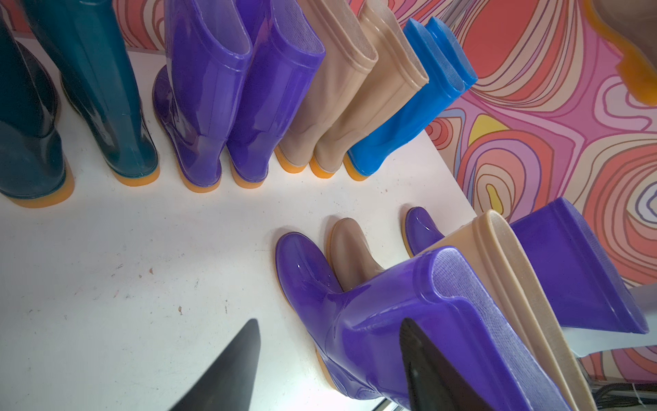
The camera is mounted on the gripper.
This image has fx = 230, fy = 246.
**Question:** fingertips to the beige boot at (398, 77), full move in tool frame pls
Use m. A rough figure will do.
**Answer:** That's 0.10m to the right, 0.09m up and 0.30m forward.

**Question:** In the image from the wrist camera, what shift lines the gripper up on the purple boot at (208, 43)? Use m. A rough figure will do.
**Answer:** 0.09m to the left and 0.11m up to line up with the purple boot at (208, 43).

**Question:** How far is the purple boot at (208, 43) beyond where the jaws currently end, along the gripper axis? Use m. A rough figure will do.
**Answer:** That'd be 0.14m.

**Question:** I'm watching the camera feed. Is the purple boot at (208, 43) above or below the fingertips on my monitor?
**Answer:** The purple boot at (208, 43) appears above the fingertips in the photo.

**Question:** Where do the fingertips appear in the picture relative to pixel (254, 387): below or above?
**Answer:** In the picture, the fingertips are above pixel (254, 387).

